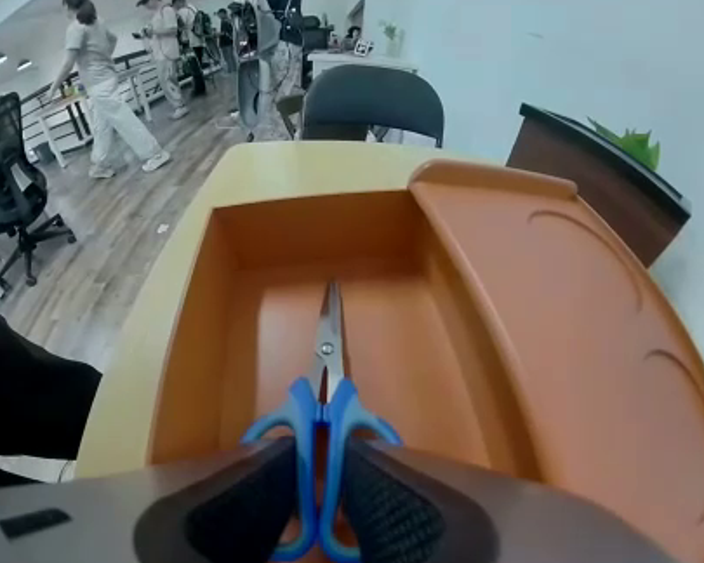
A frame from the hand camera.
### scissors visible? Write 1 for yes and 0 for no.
1

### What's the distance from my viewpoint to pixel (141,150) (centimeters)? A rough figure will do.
178 cm from the camera.

